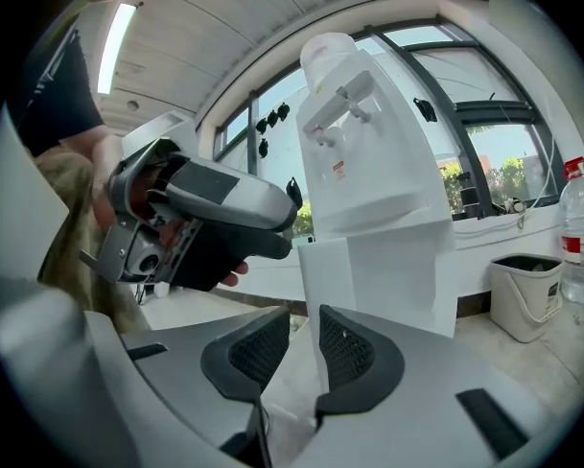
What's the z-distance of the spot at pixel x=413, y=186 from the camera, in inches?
6.6 in
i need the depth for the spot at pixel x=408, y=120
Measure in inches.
6.2 in
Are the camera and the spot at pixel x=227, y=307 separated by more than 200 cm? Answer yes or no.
No
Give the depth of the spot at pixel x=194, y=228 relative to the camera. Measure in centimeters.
13.0 cm
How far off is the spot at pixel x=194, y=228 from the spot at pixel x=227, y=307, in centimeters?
119.3 cm
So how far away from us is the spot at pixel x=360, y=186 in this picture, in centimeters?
28.4 cm
